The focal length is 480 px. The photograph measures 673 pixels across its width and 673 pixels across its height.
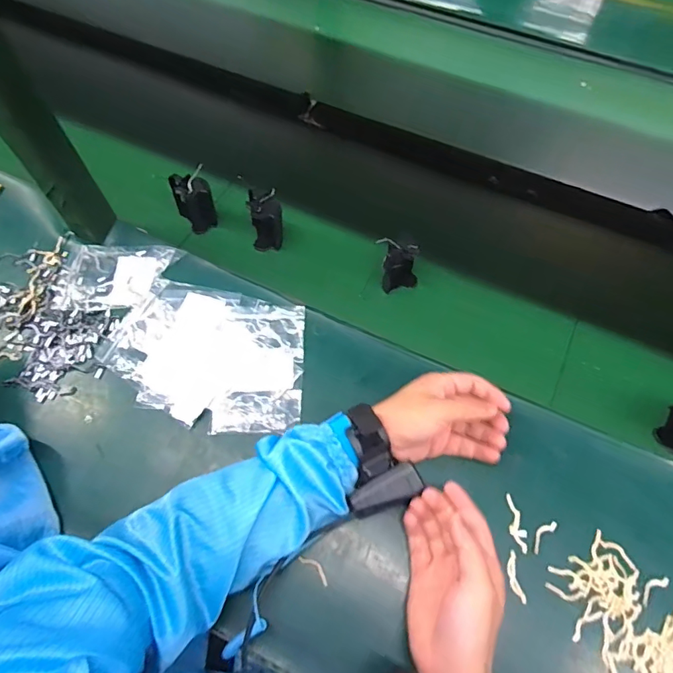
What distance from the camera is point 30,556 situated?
367mm

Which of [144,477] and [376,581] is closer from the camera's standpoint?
[376,581]

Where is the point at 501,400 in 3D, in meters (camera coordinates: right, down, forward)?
(0.167, 0.064, 0.483)

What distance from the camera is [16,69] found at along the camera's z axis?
1.438ft

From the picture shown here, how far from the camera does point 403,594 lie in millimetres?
447

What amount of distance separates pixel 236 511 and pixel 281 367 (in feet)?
0.57

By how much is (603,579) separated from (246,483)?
0.35 m

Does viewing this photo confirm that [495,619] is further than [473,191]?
No

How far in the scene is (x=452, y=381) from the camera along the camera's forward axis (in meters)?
0.49

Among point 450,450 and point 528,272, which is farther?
point 528,272

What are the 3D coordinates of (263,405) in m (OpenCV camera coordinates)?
(-0.080, 0.075, 0.525)

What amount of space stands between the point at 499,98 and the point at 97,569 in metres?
1.19

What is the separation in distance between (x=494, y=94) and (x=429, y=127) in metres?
0.16

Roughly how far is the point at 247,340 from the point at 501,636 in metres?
0.39

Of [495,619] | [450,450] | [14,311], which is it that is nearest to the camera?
[495,619]

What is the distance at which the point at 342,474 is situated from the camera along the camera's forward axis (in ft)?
1.45

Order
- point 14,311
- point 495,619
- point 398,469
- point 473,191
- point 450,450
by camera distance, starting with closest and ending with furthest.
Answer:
point 495,619 → point 398,469 → point 450,450 → point 14,311 → point 473,191

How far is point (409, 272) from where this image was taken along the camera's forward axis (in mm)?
613

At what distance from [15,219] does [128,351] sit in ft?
1.00

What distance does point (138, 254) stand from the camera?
60.9 centimetres

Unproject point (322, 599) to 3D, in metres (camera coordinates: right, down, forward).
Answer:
(-0.013, 0.246, 0.448)

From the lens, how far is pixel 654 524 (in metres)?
0.48

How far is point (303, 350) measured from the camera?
557 millimetres
